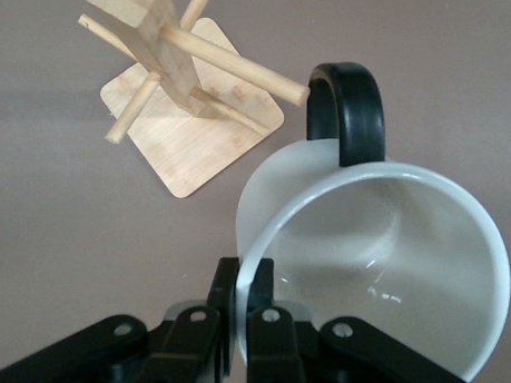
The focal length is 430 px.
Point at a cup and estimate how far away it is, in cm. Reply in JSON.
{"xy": [373, 238], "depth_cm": 20.8}
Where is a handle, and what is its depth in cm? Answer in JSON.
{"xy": [346, 113], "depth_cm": 15.3}
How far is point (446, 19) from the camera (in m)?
0.556
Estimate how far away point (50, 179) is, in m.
0.494
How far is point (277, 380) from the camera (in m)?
0.086
